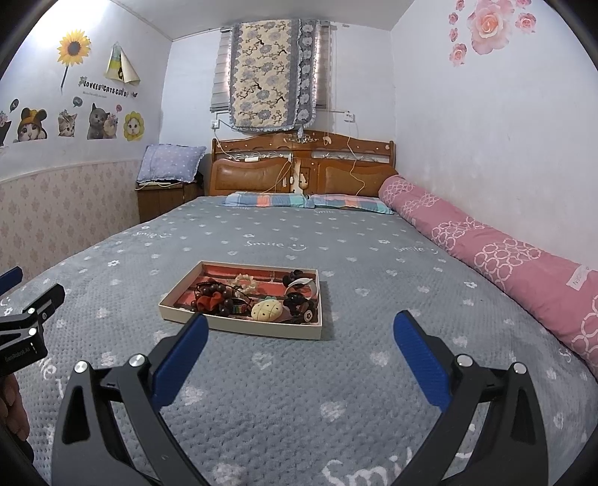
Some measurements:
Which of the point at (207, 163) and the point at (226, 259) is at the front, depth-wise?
the point at (226, 259)
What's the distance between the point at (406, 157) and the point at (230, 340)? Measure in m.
2.01 m
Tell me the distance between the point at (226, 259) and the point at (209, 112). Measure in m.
2.02 m
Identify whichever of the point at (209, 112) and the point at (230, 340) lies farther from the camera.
the point at (209, 112)
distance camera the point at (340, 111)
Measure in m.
1.95 m
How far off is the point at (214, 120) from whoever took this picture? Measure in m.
2.00 m
